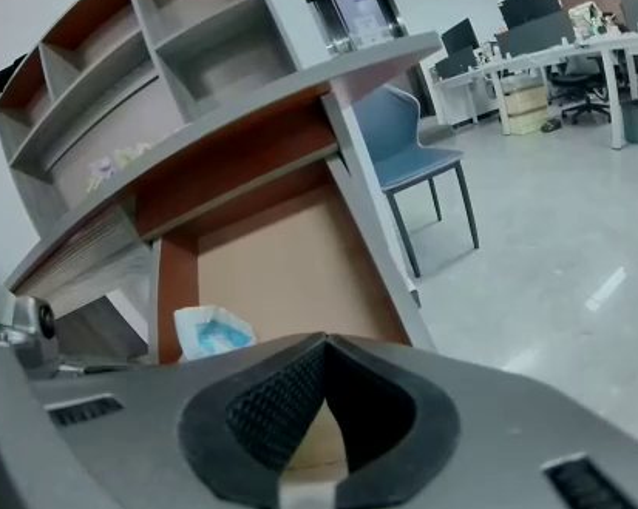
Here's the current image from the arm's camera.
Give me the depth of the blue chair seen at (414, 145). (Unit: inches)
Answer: 42.5
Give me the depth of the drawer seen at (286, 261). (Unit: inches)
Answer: 8.9
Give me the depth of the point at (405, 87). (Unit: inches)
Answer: 103.6
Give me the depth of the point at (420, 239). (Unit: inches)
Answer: 45.7
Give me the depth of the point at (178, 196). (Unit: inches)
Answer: 7.6
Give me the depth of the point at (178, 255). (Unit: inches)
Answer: 8.8
